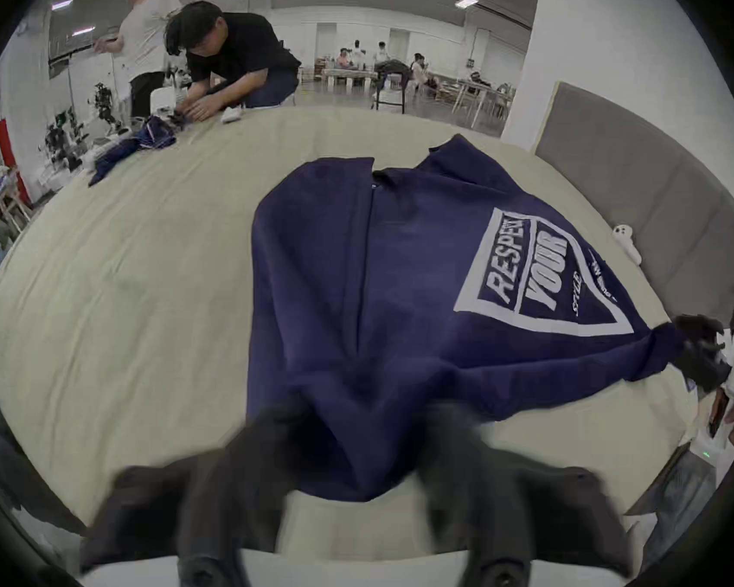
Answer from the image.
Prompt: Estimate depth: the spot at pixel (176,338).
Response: It's roughly 17.0 cm from the lens.

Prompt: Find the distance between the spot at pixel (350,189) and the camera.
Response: That's 28.2 cm.

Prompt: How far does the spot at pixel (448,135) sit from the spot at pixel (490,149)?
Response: I'd say 14.1 cm.

